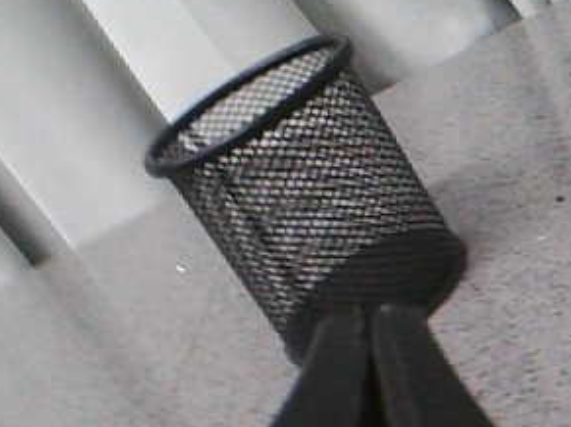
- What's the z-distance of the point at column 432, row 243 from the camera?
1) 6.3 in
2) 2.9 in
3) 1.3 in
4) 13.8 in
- 4)
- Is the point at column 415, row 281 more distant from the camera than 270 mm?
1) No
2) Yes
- 2)
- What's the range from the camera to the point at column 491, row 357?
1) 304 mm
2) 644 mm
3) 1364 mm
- 1)
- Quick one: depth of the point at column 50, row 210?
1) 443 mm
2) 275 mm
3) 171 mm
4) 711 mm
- 4)
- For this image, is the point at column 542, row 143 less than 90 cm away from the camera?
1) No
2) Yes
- 2)
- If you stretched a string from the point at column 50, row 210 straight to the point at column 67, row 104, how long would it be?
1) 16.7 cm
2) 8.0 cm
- 2)
